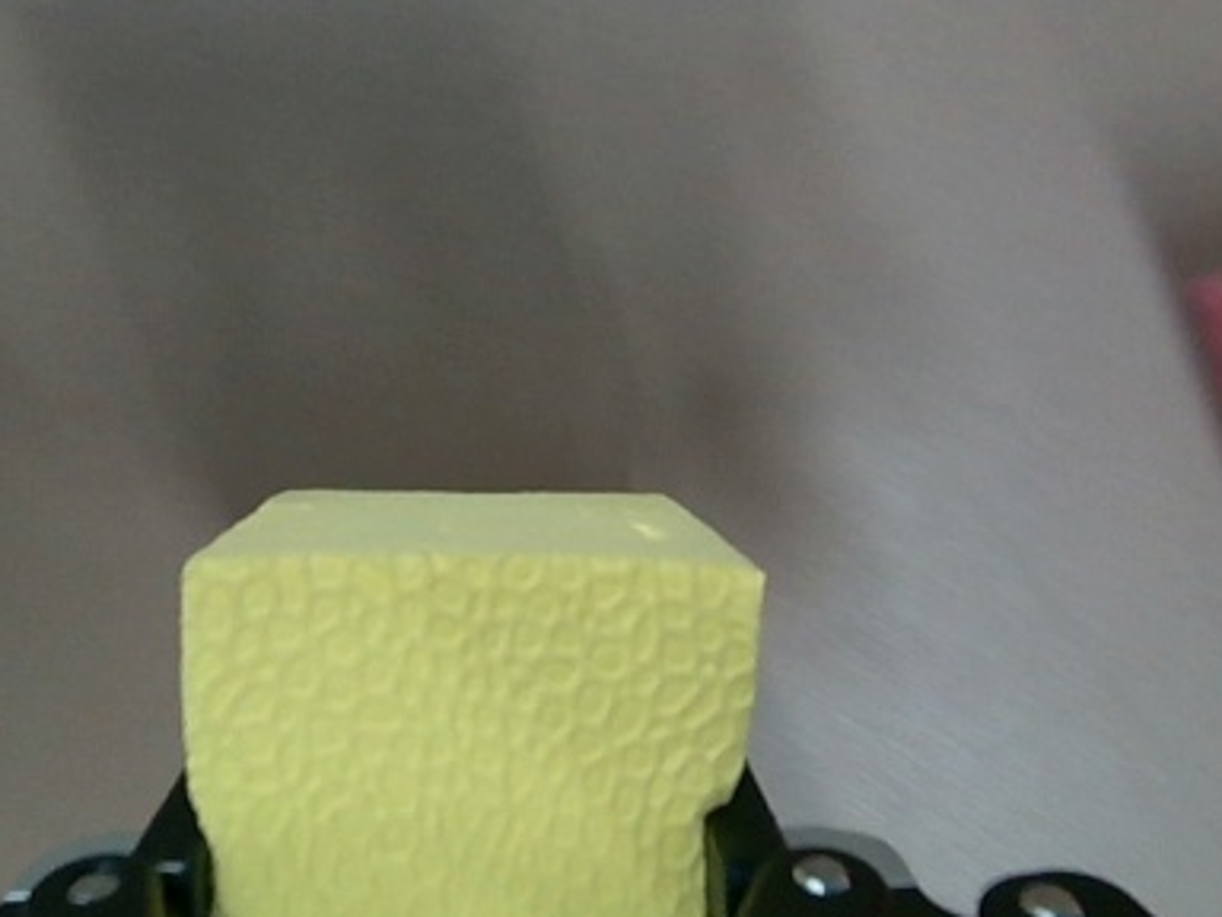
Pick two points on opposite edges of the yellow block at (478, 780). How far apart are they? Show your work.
Actual span ≈ 5.6 cm
Edges: (189, 780), (733, 780)
Apparent span = 733 - 189 = 544 px
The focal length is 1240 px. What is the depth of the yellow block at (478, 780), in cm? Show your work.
Distance from the camera = focal length · actual span / apparent span = 1240 · 5.6 / 544 = 12.8 cm
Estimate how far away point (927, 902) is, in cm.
11.7
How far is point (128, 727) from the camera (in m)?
0.22
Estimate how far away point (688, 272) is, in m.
0.21
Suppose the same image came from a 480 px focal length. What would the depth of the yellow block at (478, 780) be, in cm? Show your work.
Distance from the camera = focal length · actual span / apparent span = 480 · 5.6 / 544 = 4.9 cm
